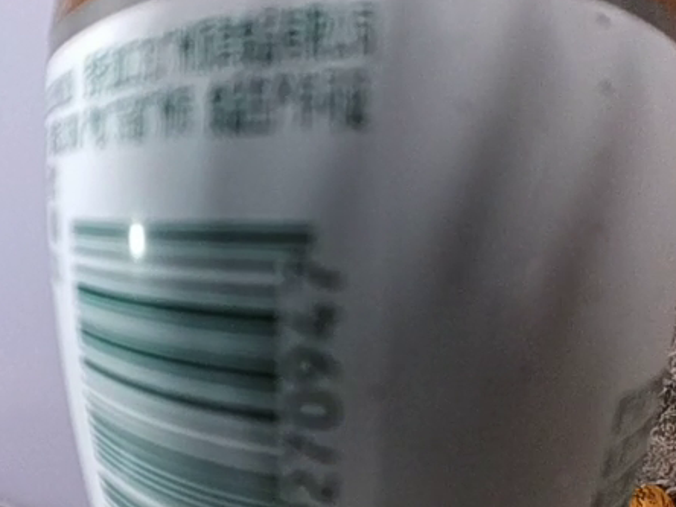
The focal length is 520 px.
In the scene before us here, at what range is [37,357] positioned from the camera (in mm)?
475

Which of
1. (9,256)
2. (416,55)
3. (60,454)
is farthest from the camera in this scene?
(60,454)

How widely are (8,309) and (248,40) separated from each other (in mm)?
535

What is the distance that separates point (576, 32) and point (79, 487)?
24.74 inches

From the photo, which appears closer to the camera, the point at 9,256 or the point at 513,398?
the point at 513,398

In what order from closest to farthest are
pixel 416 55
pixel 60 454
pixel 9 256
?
pixel 416 55, pixel 9 256, pixel 60 454

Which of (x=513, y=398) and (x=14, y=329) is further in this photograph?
(x=14, y=329)

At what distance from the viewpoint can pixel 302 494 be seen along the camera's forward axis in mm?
48

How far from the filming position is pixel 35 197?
459mm

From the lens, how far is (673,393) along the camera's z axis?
321mm

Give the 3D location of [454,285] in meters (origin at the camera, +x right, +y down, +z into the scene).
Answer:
(0.010, 0.003, 0.046)

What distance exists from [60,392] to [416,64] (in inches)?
22.11

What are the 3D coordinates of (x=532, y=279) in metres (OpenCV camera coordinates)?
(0.018, 0.002, 0.047)

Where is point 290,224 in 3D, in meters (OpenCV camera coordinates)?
(-0.004, -0.003, 0.045)

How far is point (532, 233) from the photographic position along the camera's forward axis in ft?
0.15

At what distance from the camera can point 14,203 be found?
1.478ft

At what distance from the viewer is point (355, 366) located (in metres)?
0.05

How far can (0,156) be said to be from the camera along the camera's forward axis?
0.44 m

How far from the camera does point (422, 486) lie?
0.156ft

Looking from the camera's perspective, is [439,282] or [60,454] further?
[60,454]

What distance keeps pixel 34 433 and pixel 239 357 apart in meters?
0.57

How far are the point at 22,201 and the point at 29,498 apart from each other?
13.36 inches
